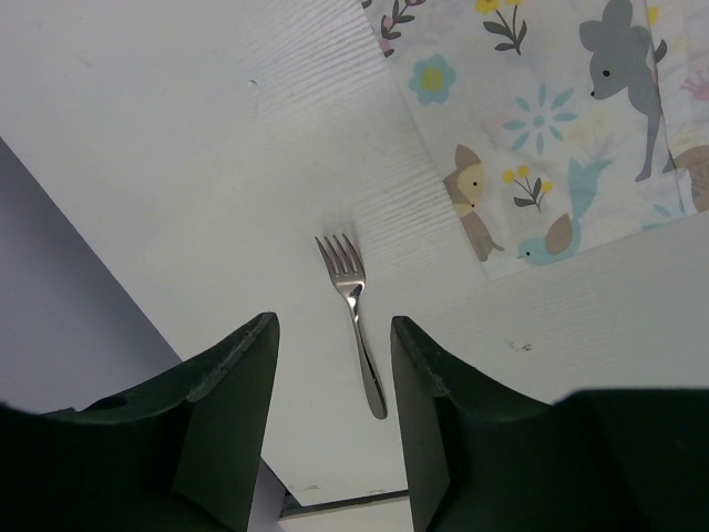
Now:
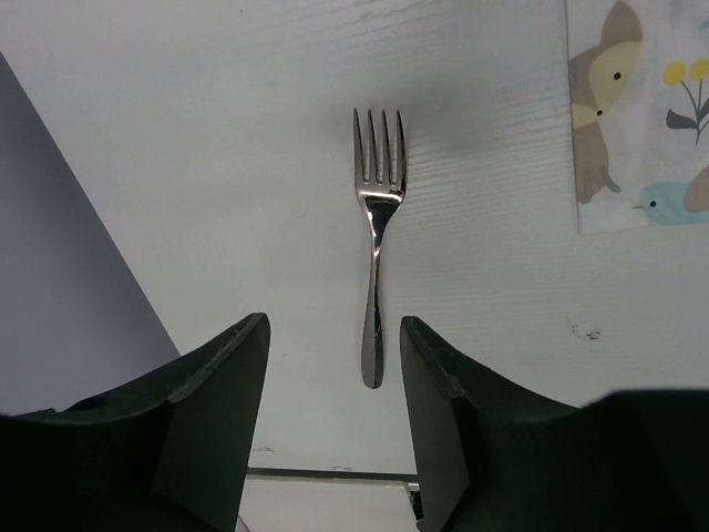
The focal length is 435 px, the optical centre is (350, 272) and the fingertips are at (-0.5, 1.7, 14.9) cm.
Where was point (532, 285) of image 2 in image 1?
[471, 320]
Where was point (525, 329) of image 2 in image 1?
[478, 352]
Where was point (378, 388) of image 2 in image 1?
[386, 418]
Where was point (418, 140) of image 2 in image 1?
[363, 243]
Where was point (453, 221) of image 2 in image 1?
[403, 288]
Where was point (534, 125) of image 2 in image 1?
[435, 220]
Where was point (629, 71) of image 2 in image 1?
[481, 179]
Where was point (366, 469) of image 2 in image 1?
[395, 488]
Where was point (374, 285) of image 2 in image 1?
[360, 341]
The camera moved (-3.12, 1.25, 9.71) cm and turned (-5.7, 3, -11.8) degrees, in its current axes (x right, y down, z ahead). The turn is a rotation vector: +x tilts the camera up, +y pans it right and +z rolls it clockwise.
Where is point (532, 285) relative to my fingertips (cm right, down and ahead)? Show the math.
Same point in image 1: (471, 320)
Lens distortion: small
Corrected for the turn = (471, 320) rotated by (5.7, -3, 11.8) degrees = (438, 297)
Shift in x = 438 - 532 = -94 px
Pixels from centre = 438 - 350 = 88 px
Depth = (focal length · move right - pixels from centre · move ahead) / shift = (435 · (-3.12) - 88 · 9.71) / (-94) = (-1357.2 - 854.48) / (-94) = -2211.68 / (-94) = 23.5 cm
Right of the camera = (x - centre x) · depth / focal length = (532 - 350) · 23.5 / 435 = 9.8 cm
Down from the camera = (y - centre y) · depth / focal length = (285 - 272) · 23.5 / 435 = 0.7 cm
From the fingertips = (right, down, depth) - fingertips = (9.8, 0.7, 23.5) - (-0.5, 1.7, 14.9) = (10.3, -1.0, 8.6) cm
Is that point where the fingertips would close? no
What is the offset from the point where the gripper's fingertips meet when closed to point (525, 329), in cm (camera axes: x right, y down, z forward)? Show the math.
Same point in image 1: (478, 352)
Lens distortion: small
Corrected for the turn = (478, 352) rotated by (5.7, -3, 11.8) degrees = (438, 329)
Shift in x = 438 - 525 = -87 px
Pixels from centre = 438 - 350 = 88 px
Depth = (focal length · move right - pixels from centre · move ahead) / shift = (435 · (-3.12) - 88 · 9.71) / (-87) = (-1357.2 - 854.48) / (-87) = -2211.68 / (-87) = 25.4 cm
Right of the camera = (x - centre x) · depth / focal length = (525 - 350) · 25.4 / 435 = 10.2 cm
Down from the camera = (y - centre y) · depth / focal length = (329 - 272) · 25.4 / 435 = 3.3 cm
From the fingertips = (right, down, depth) - fingertips = (10.2, 3.3, 25.4) - (-0.5, 1.7, 14.9) = (10.7, 1.6, 10.5) cm
Is that point where the fingertips would close? no
